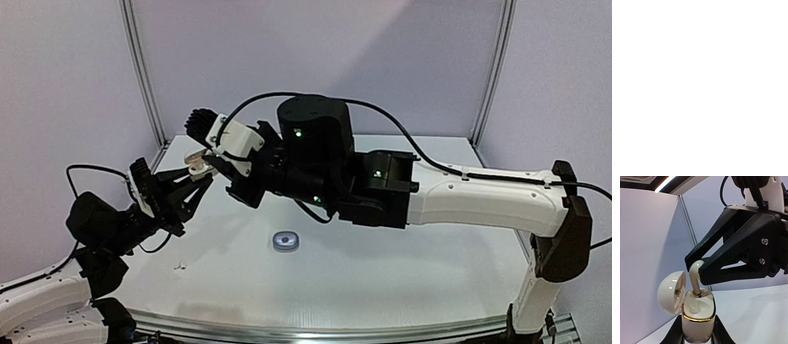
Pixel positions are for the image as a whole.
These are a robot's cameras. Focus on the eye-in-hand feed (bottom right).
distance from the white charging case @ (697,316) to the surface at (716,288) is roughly 1.007 metres
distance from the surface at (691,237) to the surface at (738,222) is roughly 0.946 metres
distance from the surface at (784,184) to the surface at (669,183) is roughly 2.340 metres
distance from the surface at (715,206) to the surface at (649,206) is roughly 0.497 metres
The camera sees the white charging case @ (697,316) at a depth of 0.070 metres.
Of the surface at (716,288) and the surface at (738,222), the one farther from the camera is the surface at (716,288).
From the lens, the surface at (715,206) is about 0.867 metres away.
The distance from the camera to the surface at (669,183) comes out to 2.132 metres.
